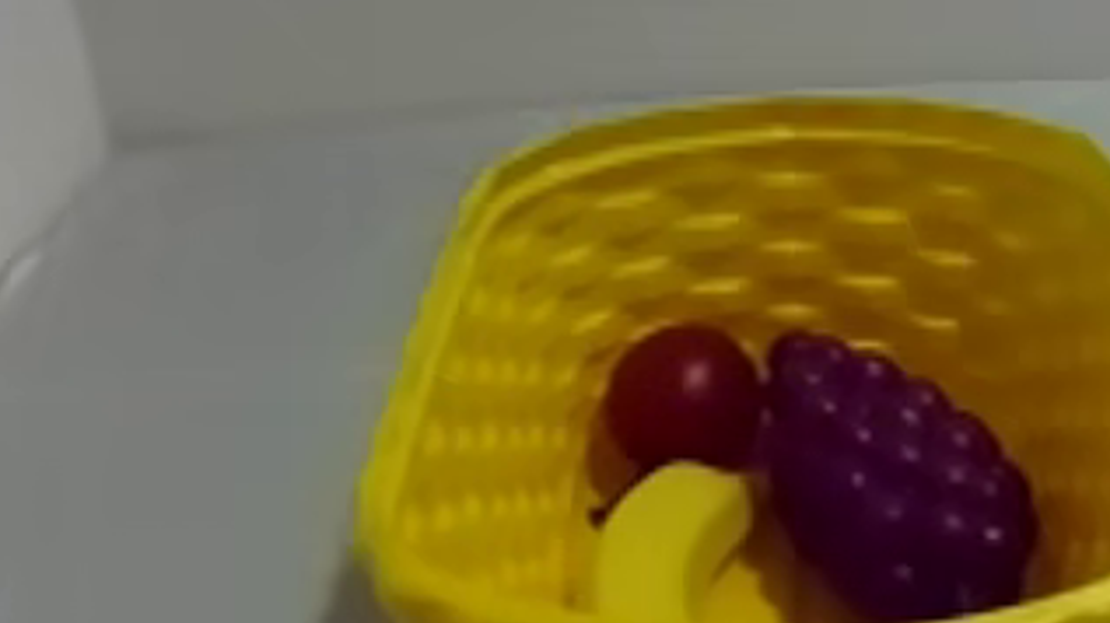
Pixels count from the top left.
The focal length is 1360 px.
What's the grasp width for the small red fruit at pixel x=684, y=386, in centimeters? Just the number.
4.8
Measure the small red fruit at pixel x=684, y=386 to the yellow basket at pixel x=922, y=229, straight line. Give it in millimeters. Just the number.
91
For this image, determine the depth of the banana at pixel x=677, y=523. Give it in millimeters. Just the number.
393
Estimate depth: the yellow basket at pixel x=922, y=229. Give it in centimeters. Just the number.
42.5
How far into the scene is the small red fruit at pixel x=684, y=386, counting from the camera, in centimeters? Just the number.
41.7
